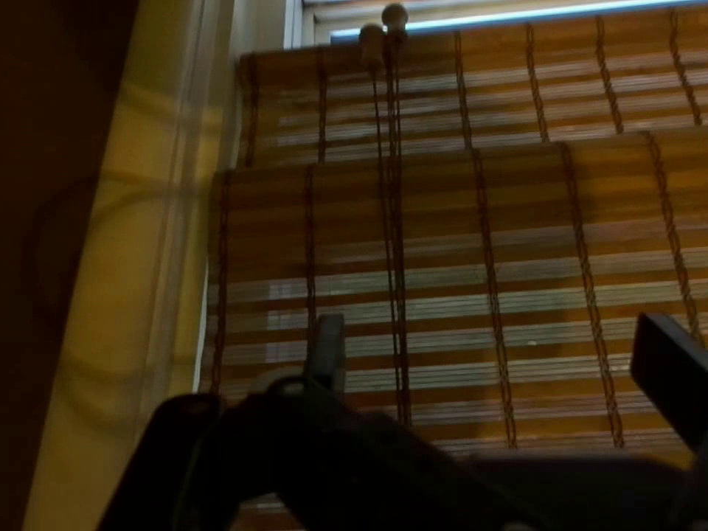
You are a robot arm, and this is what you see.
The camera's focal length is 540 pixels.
> Checking: how far is the point at (262,144) from my camera right now, in mm? Leave out the unit.
396
> What depth would a depth sensor at the camera report for the point at (94,370), in mm? Leave out the unit.
286
> Is the point at (615,387) out past 110 mm from the camera? Answer yes or no.
Yes.
> Is the point at (442,313) more distant from the camera than 700 mm? Answer yes or no.
No.
> Now find how far the point at (262,144) is from the point at (615,387). Answer in mm. Leave out the unit.
280
> how far is the point at (602,331) from the point at (277,365) in real life
Answer in mm. Leave out the unit.
177
> How far away from the viewer does the point at (602,331) sit, in mm? Leave out the unit.
280
